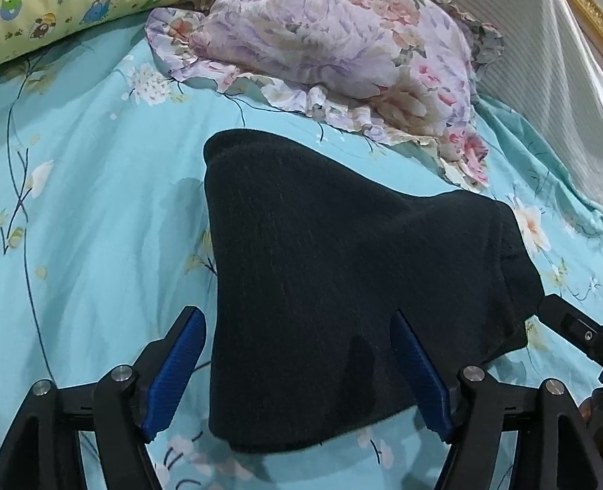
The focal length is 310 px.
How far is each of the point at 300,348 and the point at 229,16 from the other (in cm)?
33.1

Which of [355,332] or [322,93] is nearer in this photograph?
[355,332]

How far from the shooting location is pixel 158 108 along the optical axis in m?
0.23

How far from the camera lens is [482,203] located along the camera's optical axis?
7.82 inches

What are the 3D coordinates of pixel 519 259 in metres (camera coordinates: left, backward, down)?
(-0.168, -0.194, 0.013)

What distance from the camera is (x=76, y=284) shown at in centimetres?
13.7

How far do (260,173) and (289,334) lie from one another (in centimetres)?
7.6

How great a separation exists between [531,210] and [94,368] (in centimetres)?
58.8

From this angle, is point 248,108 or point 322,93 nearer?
point 248,108

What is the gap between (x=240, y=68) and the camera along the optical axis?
0.917 ft

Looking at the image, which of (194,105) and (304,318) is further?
(194,105)

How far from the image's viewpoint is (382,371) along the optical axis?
12.5cm

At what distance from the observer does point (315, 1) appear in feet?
0.89

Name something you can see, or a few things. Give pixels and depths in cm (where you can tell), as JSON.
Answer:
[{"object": "black pants", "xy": [344, 294], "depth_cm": 13.4}, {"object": "cream ribbed headboard", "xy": [528, 20]}, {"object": "teal floral bedsheet", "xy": [80, 244], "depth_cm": 14.8}, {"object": "floral ruffled pillow", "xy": [334, 35], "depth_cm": 27.8}]

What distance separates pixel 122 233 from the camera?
0.17m

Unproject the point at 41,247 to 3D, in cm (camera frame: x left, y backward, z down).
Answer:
(13.9, -12.1, 0.4)

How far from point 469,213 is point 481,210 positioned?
0.02m

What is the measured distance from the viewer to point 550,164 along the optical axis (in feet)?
1.56
